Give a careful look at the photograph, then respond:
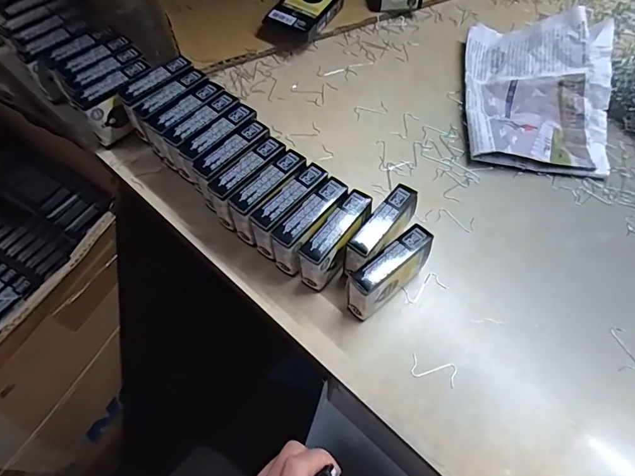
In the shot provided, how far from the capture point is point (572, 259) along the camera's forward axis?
37.6 centimetres

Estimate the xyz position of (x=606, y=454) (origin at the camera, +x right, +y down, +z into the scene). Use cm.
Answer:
(20.9, 15.6, 30.2)

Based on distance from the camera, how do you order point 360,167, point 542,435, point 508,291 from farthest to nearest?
point 360,167 → point 508,291 → point 542,435

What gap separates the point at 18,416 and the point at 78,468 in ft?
0.691

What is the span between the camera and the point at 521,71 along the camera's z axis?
0.456 m

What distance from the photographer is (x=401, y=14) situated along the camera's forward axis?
52.9 cm

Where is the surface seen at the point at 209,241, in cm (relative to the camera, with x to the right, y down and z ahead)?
(-9.4, 0.3, 38.0)

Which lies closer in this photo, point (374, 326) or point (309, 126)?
point (374, 326)

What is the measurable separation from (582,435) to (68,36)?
1.830 feet

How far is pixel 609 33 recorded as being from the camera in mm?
441

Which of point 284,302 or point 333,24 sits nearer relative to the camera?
point 284,302

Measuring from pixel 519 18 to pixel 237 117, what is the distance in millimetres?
403

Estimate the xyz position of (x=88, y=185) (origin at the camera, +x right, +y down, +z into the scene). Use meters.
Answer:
(-0.314, -0.073, 0.608)

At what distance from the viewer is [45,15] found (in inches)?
17.11

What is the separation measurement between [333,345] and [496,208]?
0.667ft

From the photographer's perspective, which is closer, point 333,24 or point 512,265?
point 512,265

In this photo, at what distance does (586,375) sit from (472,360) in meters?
0.088

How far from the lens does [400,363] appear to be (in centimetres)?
33.4

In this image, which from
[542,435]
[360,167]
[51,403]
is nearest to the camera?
[542,435]

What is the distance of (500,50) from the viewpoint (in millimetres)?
479

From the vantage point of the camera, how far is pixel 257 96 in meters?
0.464

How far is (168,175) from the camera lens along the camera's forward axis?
16.38 inches

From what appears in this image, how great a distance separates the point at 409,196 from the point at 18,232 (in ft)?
1.952
